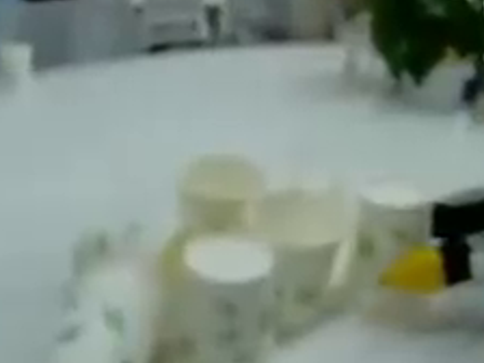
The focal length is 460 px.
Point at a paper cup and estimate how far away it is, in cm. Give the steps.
Position in the image: (230, 292)
Edge pixels: (180, 310), (273, 310)
Apparent span = 273 - 180 = 93 px
Physical span ≈ 5.4 cm
Depth = focal length × physical span / apparent span = 460 × 5.4 / 93 = 26.7 cm
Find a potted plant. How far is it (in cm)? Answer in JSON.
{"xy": [441, 42], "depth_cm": 78.5}
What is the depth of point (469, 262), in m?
0.279
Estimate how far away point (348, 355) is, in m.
0.289
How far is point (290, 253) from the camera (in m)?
0.292
